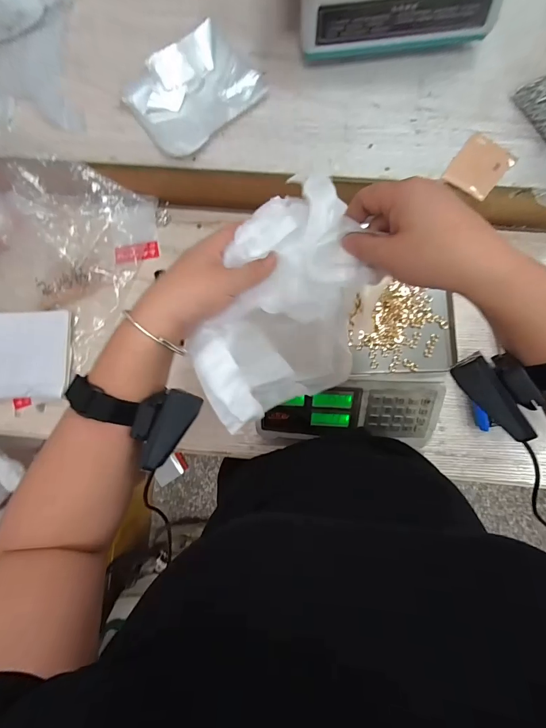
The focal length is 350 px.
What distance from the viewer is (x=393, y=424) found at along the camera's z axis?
53.4 cm

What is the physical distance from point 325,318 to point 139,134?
455 mm

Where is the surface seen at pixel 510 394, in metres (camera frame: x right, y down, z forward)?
(0.171, 0.022, 0.253)

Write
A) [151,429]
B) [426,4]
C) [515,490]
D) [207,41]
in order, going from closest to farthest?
1. [151,429]
2. [426,4]
3. [207,41]
4. [515,490]

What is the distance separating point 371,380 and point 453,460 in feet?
0.72

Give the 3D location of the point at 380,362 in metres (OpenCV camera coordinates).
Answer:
(0.149, -0.002, 0.486)

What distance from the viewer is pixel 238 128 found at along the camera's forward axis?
1.791 ft

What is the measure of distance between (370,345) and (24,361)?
1.949 ft

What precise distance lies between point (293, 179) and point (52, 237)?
44.7 cm

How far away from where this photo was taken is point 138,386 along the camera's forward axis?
29.5 centimetres

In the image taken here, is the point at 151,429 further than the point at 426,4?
No

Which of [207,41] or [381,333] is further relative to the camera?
[207,41]

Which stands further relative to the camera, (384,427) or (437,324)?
(384,427)

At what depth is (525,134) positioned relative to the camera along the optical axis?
530 mm

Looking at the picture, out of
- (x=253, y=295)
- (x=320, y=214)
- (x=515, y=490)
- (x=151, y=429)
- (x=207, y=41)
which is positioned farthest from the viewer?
(x=515, y=490)

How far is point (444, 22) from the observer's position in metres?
0.49

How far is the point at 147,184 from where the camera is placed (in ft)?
1.87

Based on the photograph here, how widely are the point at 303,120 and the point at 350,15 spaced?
13.3 cm

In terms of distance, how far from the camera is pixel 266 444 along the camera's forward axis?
1.909 feet

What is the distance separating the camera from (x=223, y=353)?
0.31 metres

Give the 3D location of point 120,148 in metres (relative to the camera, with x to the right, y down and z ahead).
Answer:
(-0.241, -0.343, 0.558)

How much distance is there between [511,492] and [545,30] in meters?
1.34

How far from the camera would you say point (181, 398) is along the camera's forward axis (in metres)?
0.30
